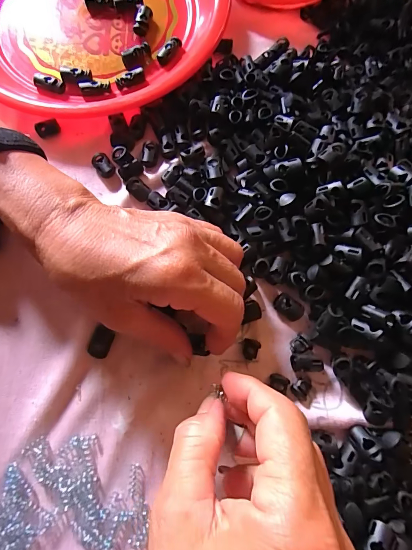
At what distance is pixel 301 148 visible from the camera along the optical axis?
0.832 feet

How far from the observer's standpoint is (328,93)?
0.888 feet

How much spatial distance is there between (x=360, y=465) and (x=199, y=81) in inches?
11.96

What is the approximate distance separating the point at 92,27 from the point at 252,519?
1.256ft

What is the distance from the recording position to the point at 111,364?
0.791ft

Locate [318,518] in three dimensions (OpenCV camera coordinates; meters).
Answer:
(0.039, 0.085, 0.132)

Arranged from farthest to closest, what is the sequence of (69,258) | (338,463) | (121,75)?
(121,75)
(338,463)
(69,258)

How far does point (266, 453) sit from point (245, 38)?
340mm

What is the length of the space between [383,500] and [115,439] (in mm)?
170

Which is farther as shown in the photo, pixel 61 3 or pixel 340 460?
pixel 61 3

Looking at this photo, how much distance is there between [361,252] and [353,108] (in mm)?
122

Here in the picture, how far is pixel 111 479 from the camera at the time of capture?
0.229 metres

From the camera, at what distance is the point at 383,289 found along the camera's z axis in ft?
0.758

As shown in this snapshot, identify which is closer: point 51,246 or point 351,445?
point 51,246

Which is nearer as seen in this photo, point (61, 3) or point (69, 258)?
point (69, 258)

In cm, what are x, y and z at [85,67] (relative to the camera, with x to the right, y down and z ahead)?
(-11.2, -19.4, 27.5)

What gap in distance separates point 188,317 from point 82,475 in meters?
0.122

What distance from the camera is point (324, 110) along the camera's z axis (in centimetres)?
26.8

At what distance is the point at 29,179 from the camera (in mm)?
185

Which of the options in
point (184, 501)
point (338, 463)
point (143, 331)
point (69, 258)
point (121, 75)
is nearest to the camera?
point (184, 501)

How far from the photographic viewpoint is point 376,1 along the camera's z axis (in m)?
0.284

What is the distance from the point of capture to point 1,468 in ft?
0.729

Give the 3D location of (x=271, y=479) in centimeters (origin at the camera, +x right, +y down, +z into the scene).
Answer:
(2.4, 7.8, 14.2)
